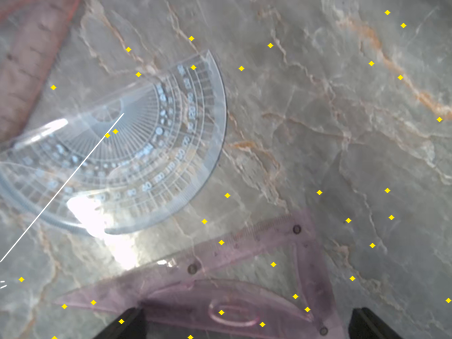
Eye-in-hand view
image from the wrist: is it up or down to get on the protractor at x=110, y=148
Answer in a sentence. For the jaws to point directly at the protractor at x=110, y=148, the camera frame direction is up.
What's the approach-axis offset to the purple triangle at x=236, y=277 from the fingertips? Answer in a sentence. The fingertips would draw even with the purple triangle at x=236, y=277 after a forward move of 0.016 meters.
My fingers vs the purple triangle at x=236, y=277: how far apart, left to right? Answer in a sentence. The horizontal offset in the image from the tool tip to the purple triangle at x=236, y=277 is 0.005 meters to the left.
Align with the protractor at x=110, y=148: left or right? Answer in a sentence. From the hand's current position, the protractor at x=110, y=148 is to the left.
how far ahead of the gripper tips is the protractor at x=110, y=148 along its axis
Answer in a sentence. The fingertips would draw even with the protractor at x=110, y=148 after a forward move of 0.035 meters.
